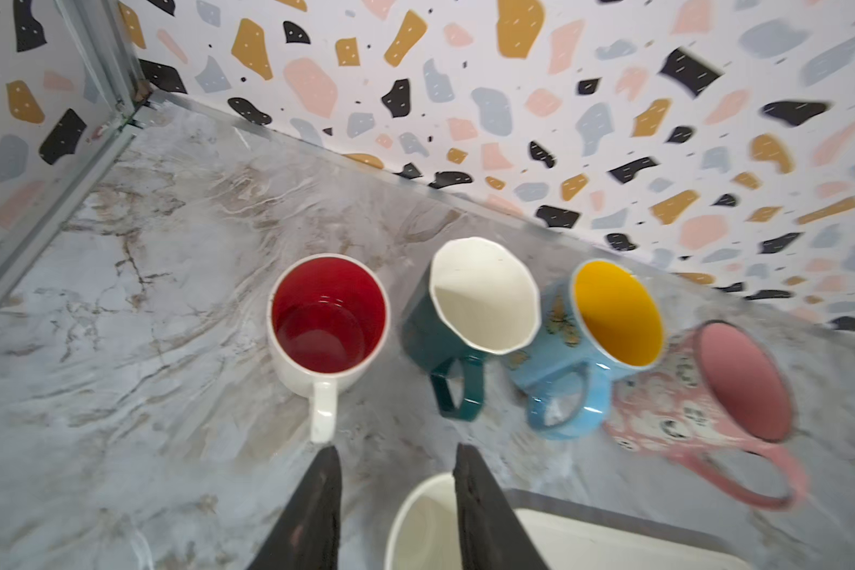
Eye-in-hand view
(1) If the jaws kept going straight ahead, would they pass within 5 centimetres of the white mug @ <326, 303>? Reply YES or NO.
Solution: NO
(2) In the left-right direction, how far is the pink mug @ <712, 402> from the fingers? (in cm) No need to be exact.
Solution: Best guess: 23 centimetres right.
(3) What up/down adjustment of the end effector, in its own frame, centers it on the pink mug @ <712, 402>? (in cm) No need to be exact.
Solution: It's 11 centimetres down in the gripper's frame.
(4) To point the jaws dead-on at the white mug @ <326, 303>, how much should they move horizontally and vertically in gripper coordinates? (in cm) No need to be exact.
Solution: Go 6 centimetres left and 9 centimetres down.
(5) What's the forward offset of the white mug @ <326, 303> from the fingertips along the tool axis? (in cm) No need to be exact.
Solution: Close to 22 centimetres.
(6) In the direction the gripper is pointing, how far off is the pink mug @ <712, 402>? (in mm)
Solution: Estimated 127 millimetres.
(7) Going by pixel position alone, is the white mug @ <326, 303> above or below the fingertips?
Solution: The white mug @ <326, 303> appears above the fingertips in the 2D image.
